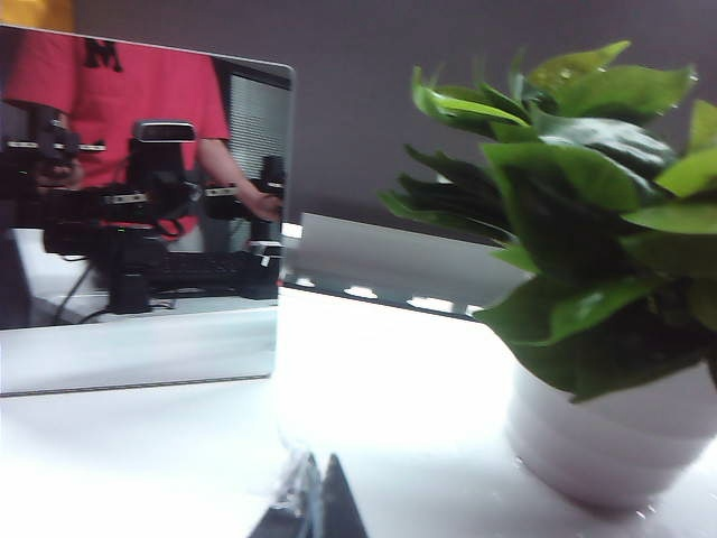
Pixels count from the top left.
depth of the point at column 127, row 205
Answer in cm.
32.3 cm
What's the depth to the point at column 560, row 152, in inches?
8.2 in
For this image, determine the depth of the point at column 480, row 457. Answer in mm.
363 mm
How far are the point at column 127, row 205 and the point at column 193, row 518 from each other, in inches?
7.5 in
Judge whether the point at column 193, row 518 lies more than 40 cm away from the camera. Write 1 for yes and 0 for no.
0
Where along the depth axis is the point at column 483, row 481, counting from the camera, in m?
0.343 m
